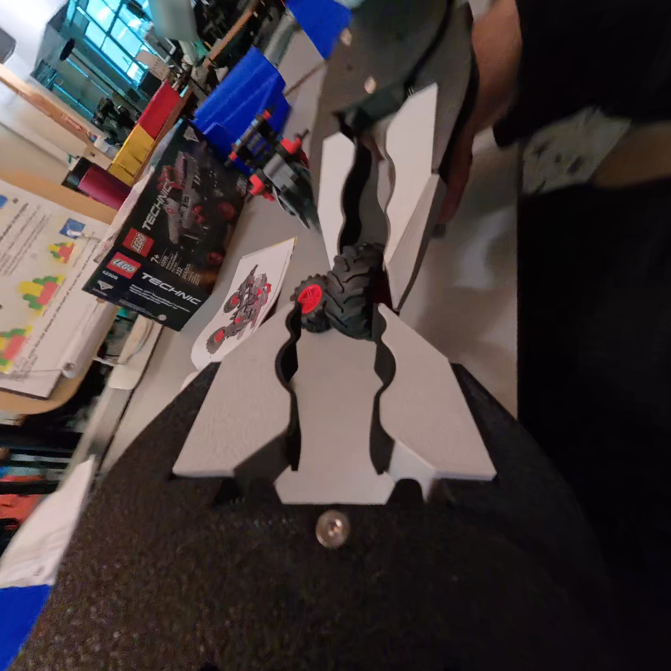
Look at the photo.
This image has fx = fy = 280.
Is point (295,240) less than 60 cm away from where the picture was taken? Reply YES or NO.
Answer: YES
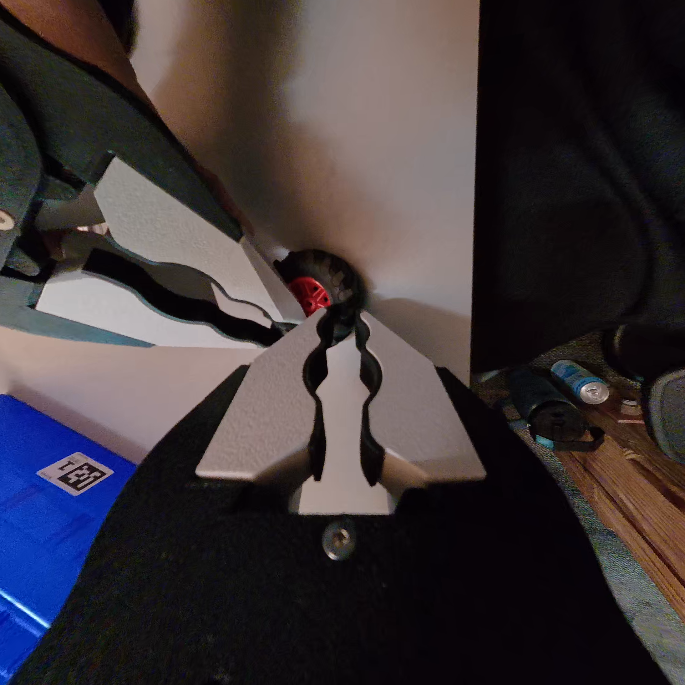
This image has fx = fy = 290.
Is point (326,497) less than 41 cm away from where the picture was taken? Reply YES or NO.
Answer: YES
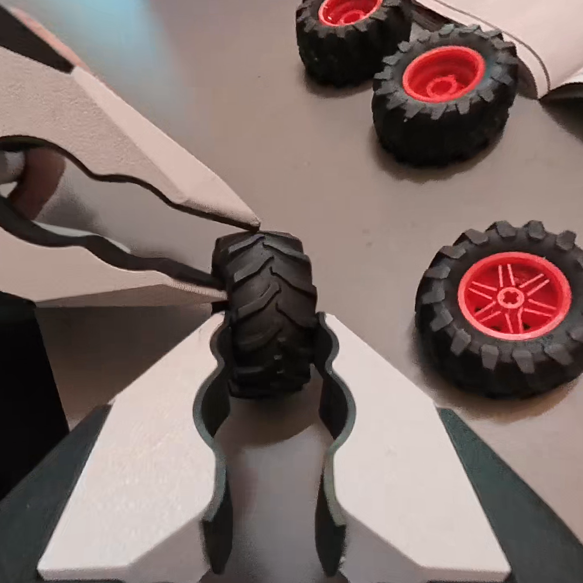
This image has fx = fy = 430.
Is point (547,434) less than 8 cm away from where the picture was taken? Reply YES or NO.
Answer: NO
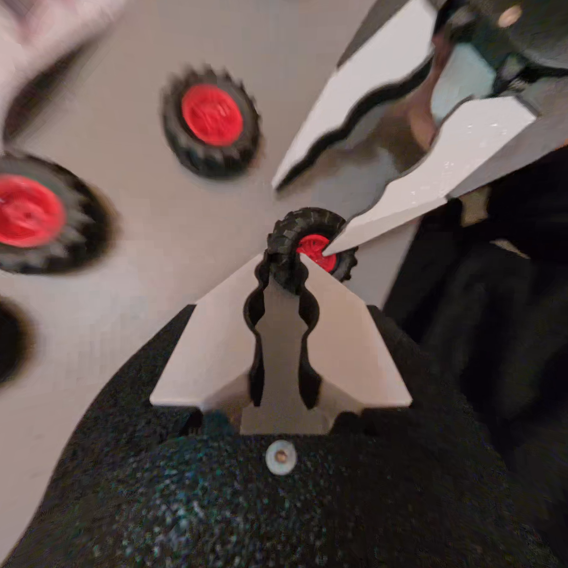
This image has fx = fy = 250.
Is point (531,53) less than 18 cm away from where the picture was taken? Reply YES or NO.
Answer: YES
